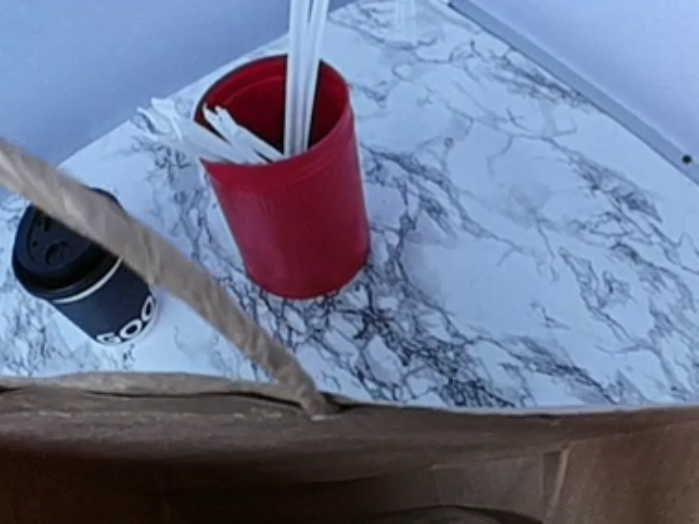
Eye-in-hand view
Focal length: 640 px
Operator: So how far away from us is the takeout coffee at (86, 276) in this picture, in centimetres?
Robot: 39.9 centimetres.
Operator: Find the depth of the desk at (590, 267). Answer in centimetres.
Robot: 48.8 centimetres.
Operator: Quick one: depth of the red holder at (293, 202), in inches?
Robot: 15.9 inches.
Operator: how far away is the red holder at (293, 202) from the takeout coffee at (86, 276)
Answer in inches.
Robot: 5.7 inches.
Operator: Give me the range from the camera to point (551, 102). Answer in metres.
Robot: 0.598 metres.
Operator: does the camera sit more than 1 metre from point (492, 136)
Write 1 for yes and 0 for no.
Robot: 0
